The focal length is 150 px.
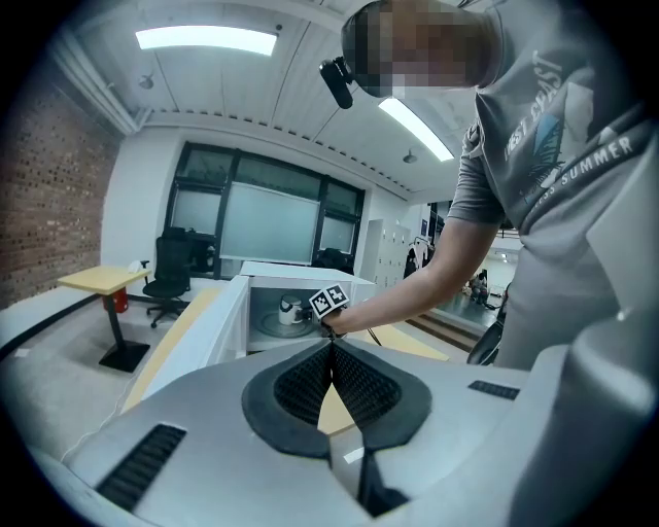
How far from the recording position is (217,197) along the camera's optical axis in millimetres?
2177

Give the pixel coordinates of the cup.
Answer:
(291, 311)

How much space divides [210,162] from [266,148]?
3.374 ft

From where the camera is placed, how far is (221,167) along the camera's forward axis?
213.4 centimetres

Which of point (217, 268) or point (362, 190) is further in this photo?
point (362, 190)

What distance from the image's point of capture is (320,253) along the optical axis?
313.4 centimetres

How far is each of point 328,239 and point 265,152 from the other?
204.2cm

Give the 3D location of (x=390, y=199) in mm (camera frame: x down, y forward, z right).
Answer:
(-1490, 3412, 1432)

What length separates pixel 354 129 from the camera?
6.121 ft

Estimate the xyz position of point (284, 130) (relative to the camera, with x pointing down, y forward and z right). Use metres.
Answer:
(-2.141, 2.024, -0.742)

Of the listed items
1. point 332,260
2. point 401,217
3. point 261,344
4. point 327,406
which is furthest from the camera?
point 401,217

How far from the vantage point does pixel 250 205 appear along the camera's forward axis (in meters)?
2.459

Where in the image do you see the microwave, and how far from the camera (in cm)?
(299, 284), 45.6 cm

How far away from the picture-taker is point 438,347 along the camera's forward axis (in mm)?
1879

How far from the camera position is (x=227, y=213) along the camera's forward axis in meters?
2.289

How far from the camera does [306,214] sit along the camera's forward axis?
296.4cm

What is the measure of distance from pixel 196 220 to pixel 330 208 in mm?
2502

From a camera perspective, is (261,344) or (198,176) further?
(198,176)

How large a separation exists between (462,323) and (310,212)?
3.591 meters
